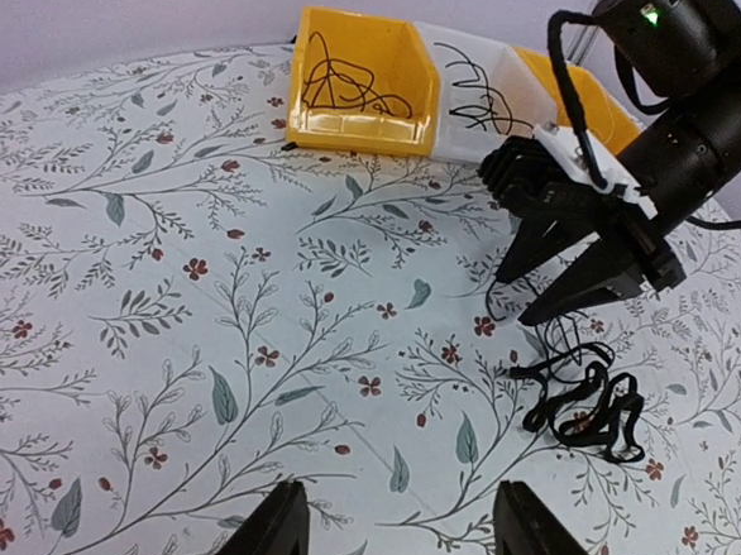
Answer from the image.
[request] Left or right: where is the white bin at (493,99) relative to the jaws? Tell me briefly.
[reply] Right for the white bin at (493,99).
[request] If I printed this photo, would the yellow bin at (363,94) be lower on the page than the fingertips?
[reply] No.
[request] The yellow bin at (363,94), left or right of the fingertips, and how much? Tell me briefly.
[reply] Close to 39 mm left.
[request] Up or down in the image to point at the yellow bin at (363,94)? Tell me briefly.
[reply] Nudge it up.
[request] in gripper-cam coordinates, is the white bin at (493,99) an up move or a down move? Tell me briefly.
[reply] It's up.
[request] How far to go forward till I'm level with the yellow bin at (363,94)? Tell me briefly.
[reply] The yellow bin at (363,94) is 381 mm ahead.
